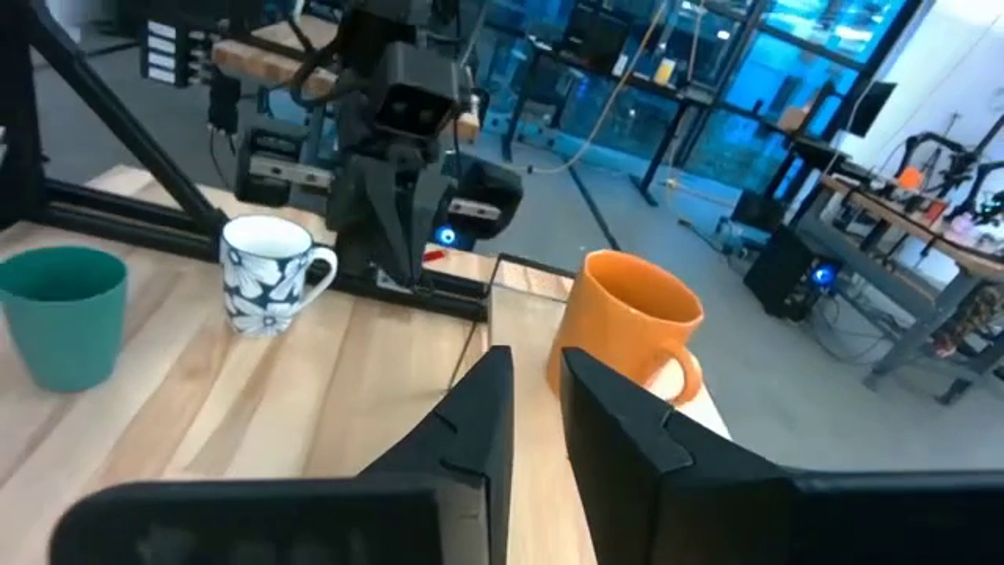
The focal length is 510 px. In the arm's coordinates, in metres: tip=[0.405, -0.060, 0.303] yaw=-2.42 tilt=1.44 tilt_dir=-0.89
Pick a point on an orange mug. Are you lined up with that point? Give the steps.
Orange mug: at (632, 319)
Going straight down, the gripper lands: below the image
Error right in the image ≈ 0.110 m
Error up in the image ≈ 0.196 m
Image right, in the arm's axes = (cos(yaw), sin(yaw)) = (cos(-2.42), sin(-2.42)) = (-0.751, -0.661)
Image up, in the arm's axes = (-sin(yaw), cos(yaw)) = (0.661, -0.751)
Move = error right · image right + error up · image up = 0.110 · (-0.751, -0.661) + 0.196 · (0.661, -0.751) = (0.047, -0.220) m
Target = tip + move = (0.405, -0.060) + (0.047, -0.220) = (0.452, -0.280) m
Distance to move = √(0.047² + (-0.220)²) = 0.225 m
Lined up (within 0.02 m)? 0.225 ≥ 0.02, so no
